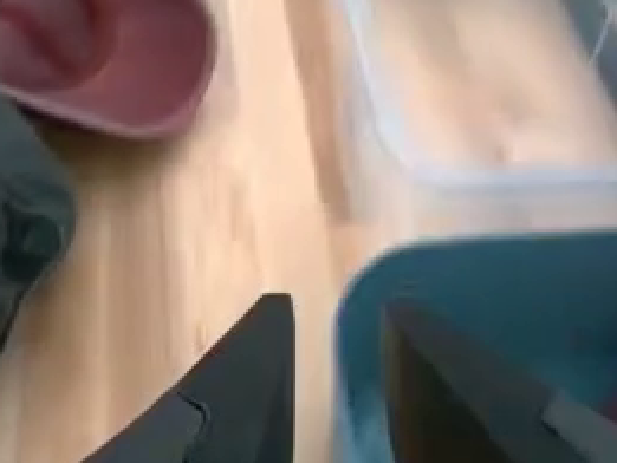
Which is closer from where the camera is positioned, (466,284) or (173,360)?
(466,284)

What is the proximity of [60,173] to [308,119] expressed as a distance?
7.36 inches

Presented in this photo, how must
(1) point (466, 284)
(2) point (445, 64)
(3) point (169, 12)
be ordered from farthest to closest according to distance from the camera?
1. (2) point (445, 64)
2. (3) point (169, 12)
3. (1) point (466, 284)

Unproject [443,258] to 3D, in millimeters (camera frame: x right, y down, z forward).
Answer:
(57, 11, 334)

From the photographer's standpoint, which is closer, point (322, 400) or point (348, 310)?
point (348, 310)

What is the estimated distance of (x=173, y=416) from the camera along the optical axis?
6.9cm

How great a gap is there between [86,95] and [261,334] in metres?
0.439

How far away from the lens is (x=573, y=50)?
1.936ft

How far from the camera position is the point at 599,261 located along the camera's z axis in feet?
1.173

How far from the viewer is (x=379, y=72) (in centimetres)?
34.5

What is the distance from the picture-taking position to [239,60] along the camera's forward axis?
21.32 inches

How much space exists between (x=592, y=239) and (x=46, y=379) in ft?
0.913

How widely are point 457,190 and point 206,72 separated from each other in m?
0.234

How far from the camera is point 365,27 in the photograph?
359 mm

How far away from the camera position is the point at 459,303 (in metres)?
0.364

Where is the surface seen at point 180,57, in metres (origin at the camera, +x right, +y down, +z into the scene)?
(-0.085, -0.116, 0.501)

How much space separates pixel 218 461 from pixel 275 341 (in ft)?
0.089

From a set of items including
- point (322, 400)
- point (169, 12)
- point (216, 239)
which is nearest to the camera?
point (322, 400)

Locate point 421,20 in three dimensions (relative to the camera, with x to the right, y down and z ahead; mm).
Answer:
(87, -164, 589)

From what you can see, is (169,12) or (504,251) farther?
(169,12)

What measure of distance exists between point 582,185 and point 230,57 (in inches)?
11.68

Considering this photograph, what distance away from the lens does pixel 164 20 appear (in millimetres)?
509

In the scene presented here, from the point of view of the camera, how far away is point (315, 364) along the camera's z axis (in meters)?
0.425
